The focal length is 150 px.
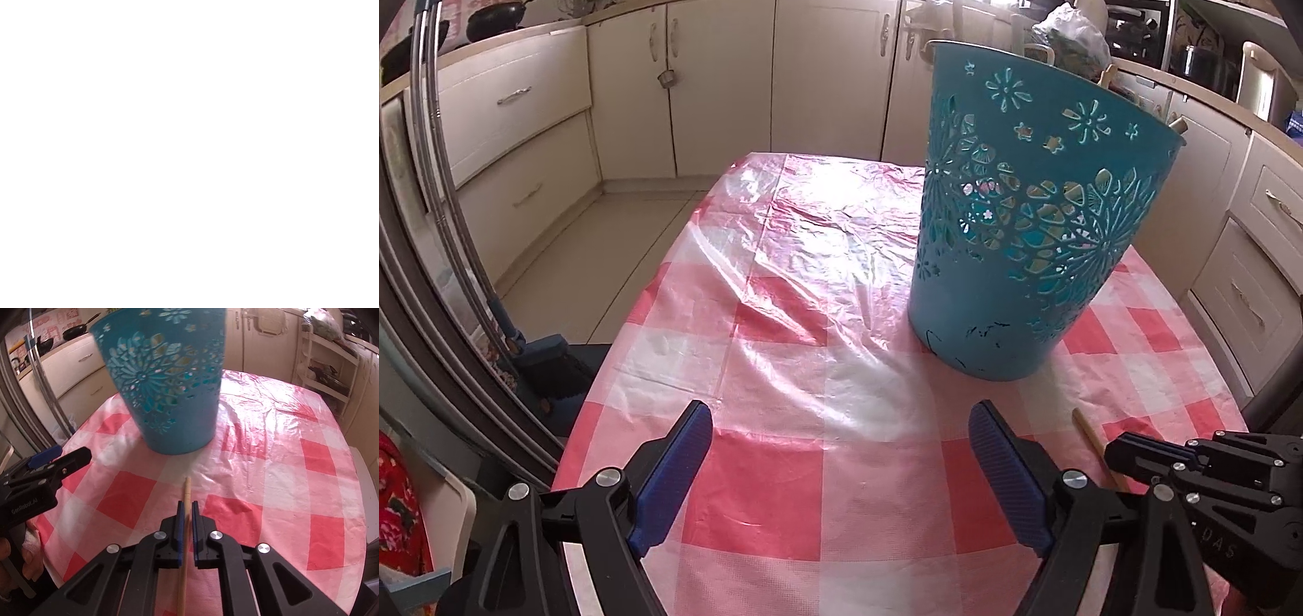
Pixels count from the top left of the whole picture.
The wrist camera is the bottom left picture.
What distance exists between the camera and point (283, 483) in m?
0.134

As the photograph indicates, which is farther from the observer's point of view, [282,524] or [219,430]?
[219,430]

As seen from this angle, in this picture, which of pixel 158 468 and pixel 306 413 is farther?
pixel 306 413

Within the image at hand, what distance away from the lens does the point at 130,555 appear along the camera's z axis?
0.066 metres

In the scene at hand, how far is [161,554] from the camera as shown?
0.066 meters

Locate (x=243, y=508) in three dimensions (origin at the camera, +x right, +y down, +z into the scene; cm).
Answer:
(4.8, 4.1, 12.5)

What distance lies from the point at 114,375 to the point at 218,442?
0.136m

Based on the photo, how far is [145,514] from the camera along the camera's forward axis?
13.2 cm

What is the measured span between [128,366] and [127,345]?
18 millimetres

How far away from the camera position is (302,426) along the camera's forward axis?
18.5 cm

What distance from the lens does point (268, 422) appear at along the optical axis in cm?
19.5

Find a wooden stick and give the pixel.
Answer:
(186,501)

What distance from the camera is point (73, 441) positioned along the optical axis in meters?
0.229

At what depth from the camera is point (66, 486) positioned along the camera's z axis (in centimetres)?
16.2

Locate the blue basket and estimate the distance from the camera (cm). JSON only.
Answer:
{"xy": [163, 390], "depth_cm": 10.7}

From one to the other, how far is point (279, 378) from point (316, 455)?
99.6cm

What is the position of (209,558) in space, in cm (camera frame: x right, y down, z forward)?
(1.0, 4.8, 6.4)

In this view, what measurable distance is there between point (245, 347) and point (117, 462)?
3.487 ft

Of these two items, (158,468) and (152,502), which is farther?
(158,468)

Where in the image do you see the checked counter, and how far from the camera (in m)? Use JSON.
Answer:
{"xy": [274, 476], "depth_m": 0.140}
